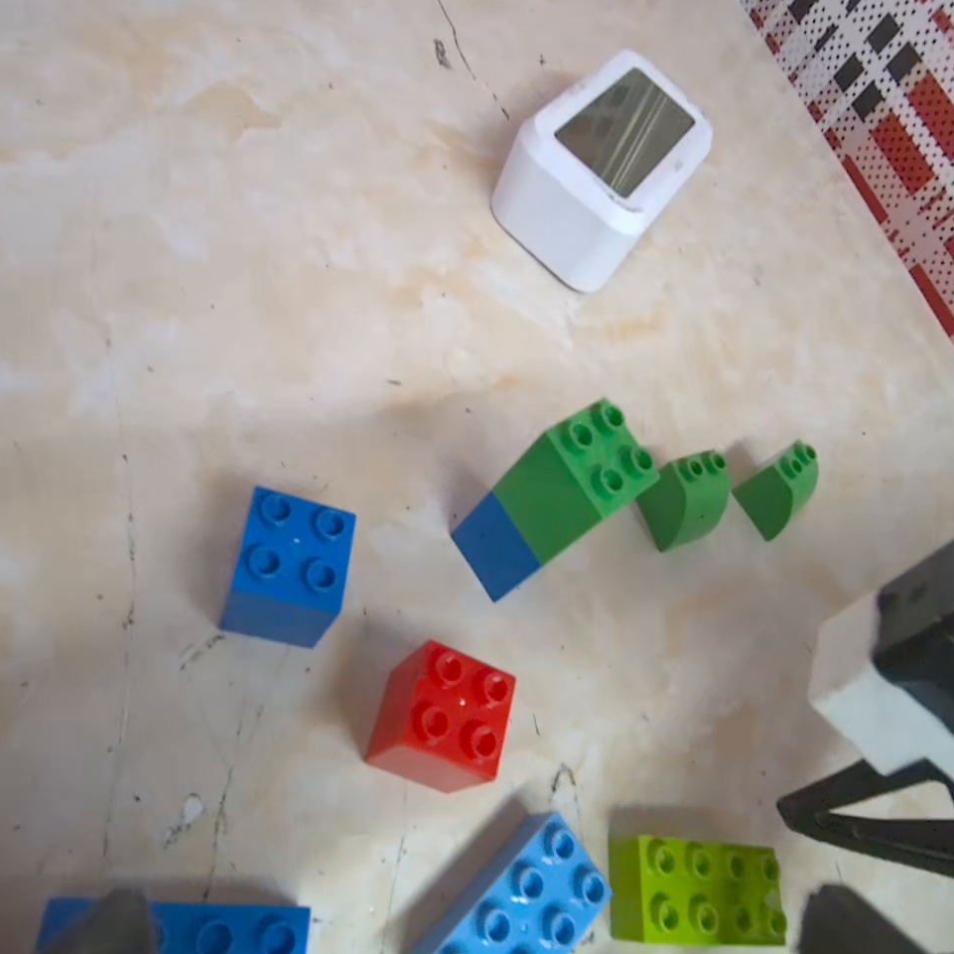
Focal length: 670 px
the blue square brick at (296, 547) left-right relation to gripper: Left
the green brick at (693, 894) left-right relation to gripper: Right
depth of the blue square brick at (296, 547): 198 millimetres
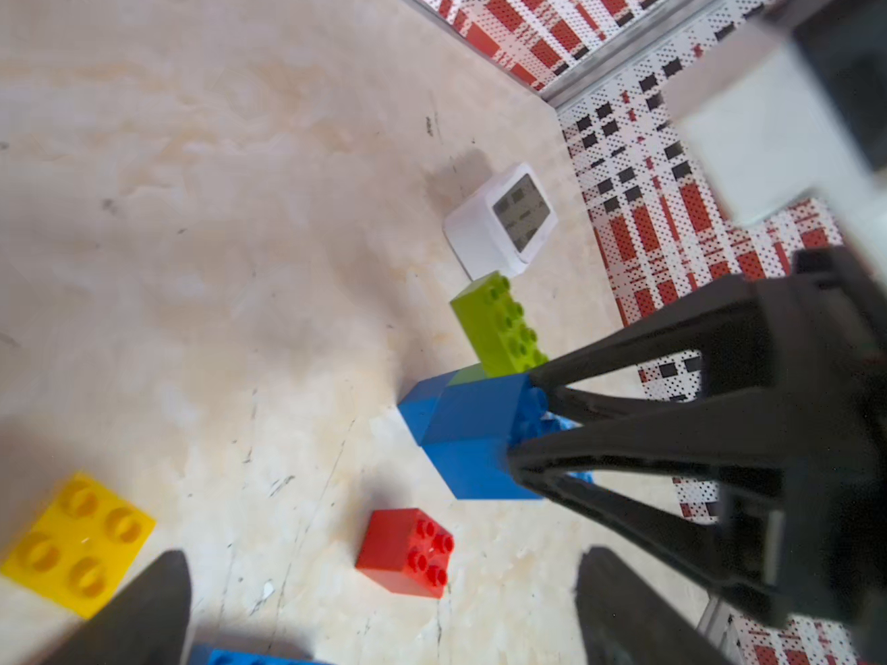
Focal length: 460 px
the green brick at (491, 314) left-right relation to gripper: Right
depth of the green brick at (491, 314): 245 millimetres
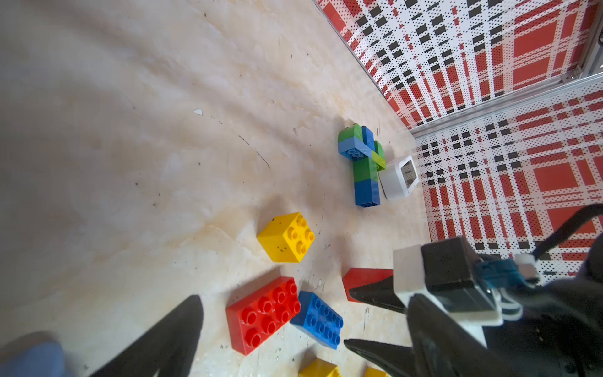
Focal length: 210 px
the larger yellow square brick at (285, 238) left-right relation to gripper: Left
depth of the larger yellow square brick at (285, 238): 185 millimetres
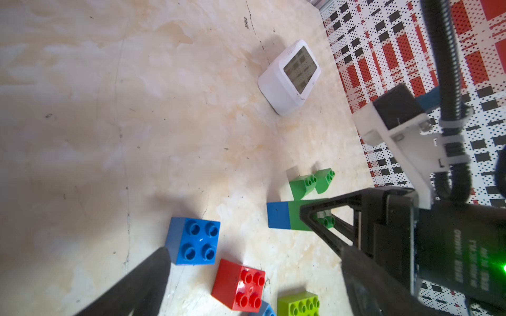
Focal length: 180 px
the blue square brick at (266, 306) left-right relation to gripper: Right
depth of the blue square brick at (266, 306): 195 millimetres
